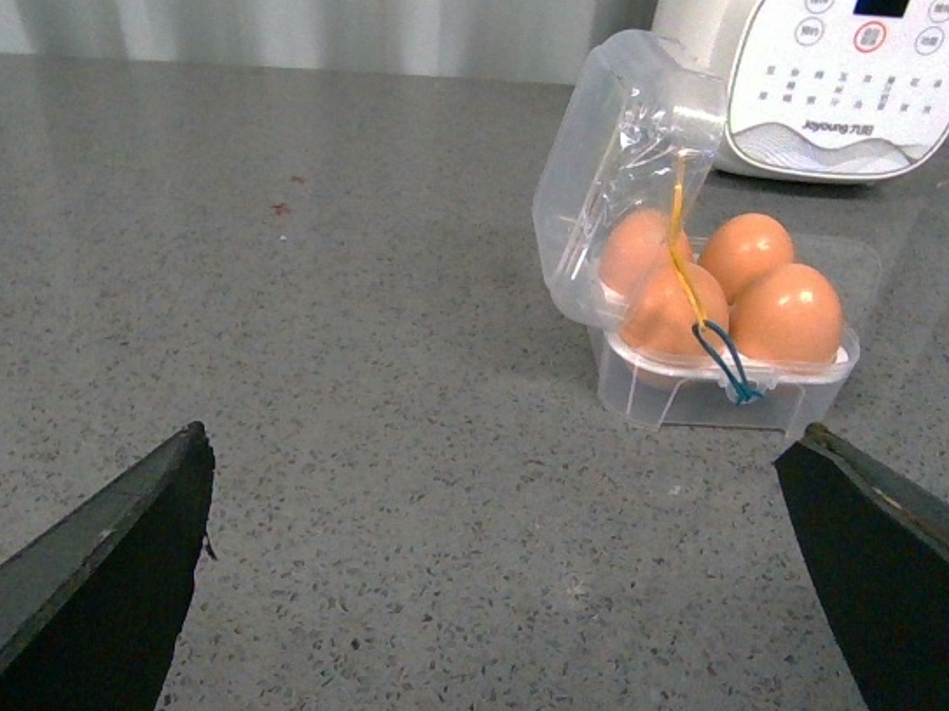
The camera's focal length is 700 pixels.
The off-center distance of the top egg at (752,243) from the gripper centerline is thirteen centimetres to the right.
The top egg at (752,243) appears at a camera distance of thirty centimetres.
